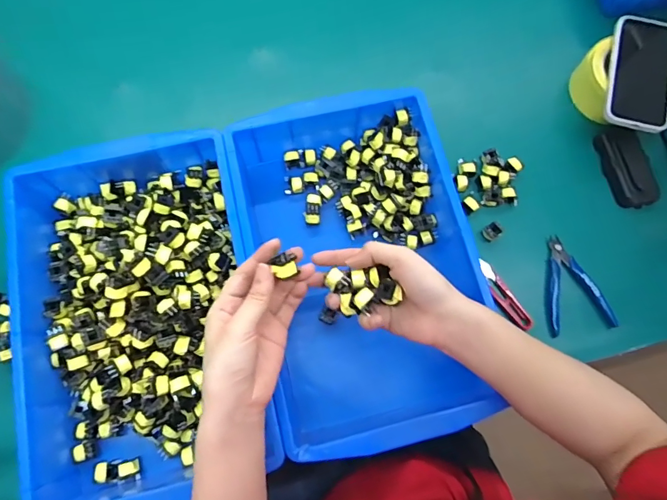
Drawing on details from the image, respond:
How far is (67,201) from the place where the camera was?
0.502m

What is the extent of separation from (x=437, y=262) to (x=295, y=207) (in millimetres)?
186

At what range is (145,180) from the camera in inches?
20.66

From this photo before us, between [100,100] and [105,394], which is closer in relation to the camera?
[105,394]

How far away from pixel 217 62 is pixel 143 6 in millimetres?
199

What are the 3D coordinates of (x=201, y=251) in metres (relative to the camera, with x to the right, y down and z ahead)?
(-0.132, 0.002, 0.435)

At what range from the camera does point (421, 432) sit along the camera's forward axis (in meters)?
0.412

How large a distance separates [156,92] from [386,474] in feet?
3.395

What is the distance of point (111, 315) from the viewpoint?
410 millimetres

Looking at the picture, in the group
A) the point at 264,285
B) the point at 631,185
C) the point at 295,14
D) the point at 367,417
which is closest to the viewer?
the point at 264,285

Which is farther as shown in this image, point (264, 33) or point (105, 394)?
point (264, 33)

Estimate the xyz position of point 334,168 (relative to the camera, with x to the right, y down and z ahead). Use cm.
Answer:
(0.1, -10.1, 53.7)

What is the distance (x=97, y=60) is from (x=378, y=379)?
3.395 ft

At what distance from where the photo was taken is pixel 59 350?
0.439 m

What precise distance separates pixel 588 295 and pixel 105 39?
113.8 centimetres

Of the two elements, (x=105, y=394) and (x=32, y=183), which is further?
(x=32, y=183)

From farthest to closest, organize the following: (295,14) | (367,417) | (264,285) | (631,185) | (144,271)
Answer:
(295,14) > (631,185) > (367,417) > (144,271) > (264,285)

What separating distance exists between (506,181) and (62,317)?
527mm

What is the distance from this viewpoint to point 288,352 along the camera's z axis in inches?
19.46

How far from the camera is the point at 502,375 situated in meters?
0.380

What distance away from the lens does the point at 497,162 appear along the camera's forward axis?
0.537 metres

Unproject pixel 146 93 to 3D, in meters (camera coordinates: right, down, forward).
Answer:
(-0.478, -0.400, 1.114)

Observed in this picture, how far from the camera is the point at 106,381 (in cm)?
43.2
